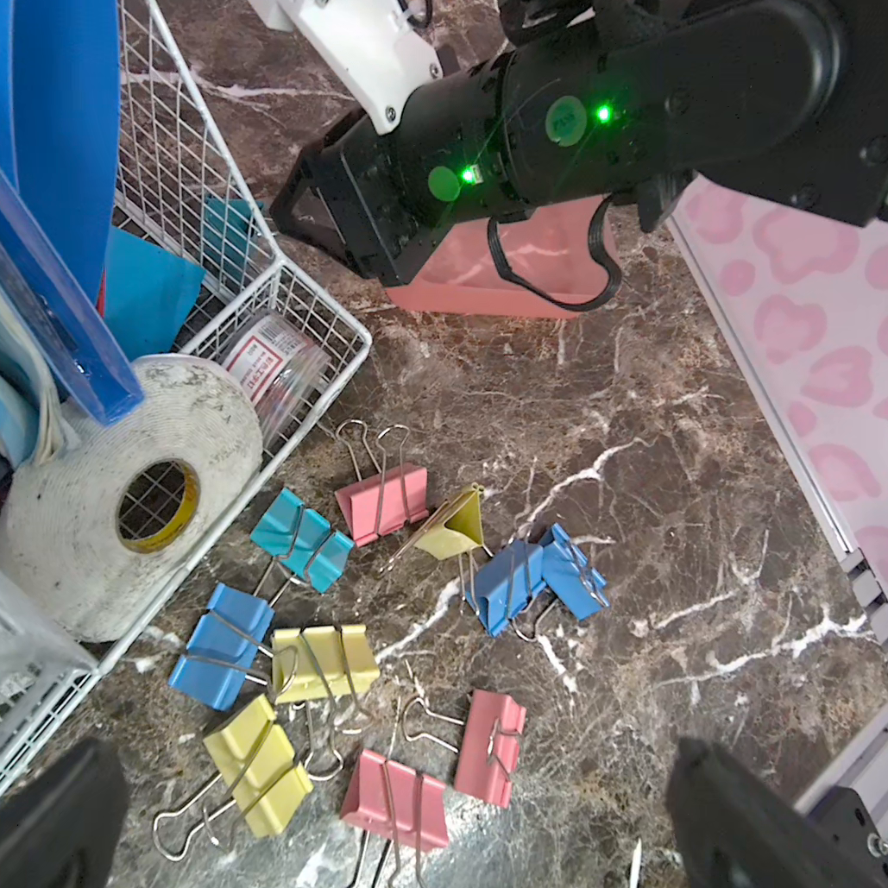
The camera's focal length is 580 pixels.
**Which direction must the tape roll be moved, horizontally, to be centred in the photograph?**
right

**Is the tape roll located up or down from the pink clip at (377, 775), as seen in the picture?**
up

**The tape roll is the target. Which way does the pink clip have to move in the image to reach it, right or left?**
left

